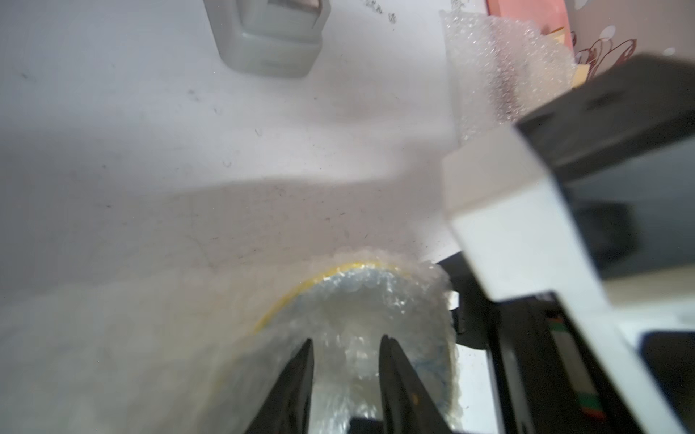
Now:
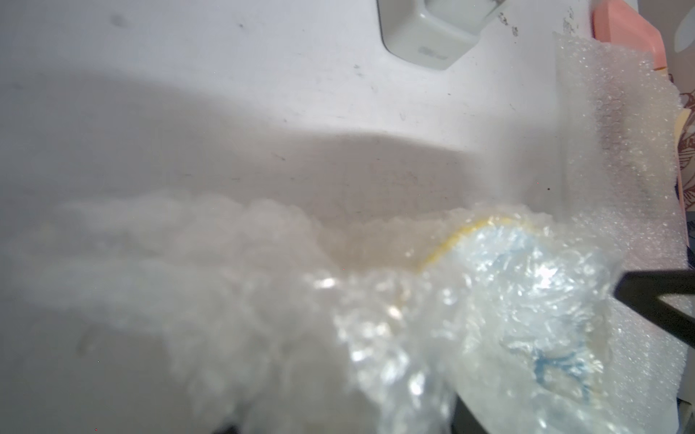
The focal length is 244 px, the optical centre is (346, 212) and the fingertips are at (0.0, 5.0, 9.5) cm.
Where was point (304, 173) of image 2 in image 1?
[140, 215]
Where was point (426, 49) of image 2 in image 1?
[268, 62]
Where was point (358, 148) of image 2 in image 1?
[205, 175]
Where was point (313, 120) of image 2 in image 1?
[141, 158]
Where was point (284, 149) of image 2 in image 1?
[109, 195]
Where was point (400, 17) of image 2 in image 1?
[227, 37]
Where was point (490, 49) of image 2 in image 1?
[362, 42]
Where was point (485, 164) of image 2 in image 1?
[370, 158]
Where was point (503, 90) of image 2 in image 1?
[382, 81]
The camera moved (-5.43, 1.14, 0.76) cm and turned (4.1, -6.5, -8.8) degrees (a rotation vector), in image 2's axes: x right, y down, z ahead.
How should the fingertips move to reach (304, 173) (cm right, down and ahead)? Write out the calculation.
Same point in image 1: (140, 215)
Lens distortion: small
Without the rotation = (140, 215) rotated by (-4.1, 6.5, 8.8) degrees = (184, 205)
Shift in x = 184 - 304 = -120 px
Pixels from centre = 184 - 346 = -162 px
Depth = (focal length · move right - pixels from centre · move ahead) / shift = (244 · (-5.43) - (-162) · 0.76) / (-120) = (-1324.92 - (-123.12)) / (-120) = -1201.8 / (-120) = 10.0 cm
Right of the camera = (x - centre x) · depth / focal length = (304 - 346) · 10.0 / 244 = -1.7 cm
Down from the camera = (y - centre y) · depth / focal length = (173 - 212) · 10.0 / 244 = -1.6 cm
Offset = (right, down, depth) - fingertips = (-1.7, -1.6, 10.0) - (0.0, 5.0, 9.5) = (-1.7, -6.6, 0.5) cm
Between the fingers? no
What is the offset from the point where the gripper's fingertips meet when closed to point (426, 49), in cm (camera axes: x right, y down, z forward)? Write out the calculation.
Same point in image 1: (268, 62)
Lens distortion: small
Without the rotation = (268, 62) rotated by (-4.1, 6.5, 8.8) degrees = (321, 81)
Shift in x = 321 - 426 = -105 px
Pixels from centre = 321 - 346 = -25 px
Depth = (focal length · move right - pixels from centre · move ahead) / shift = (244 · (-5.43) - (-25) · 0.76) / (-105) = (-1324.92 - (-19)) / (-105) = -1305.92 / (-105) = 12.4 cm
Right of the camera ≈ 4.1 cm
Down from the camera ≈ -7.8 cm
Offset = (right, down, depth) - fingertips = (4.1, -7.8, 12.4) - (0.0, 5.0, 9.5) = (4.1, -12.8, 2.9) cm
Between the fingers? no
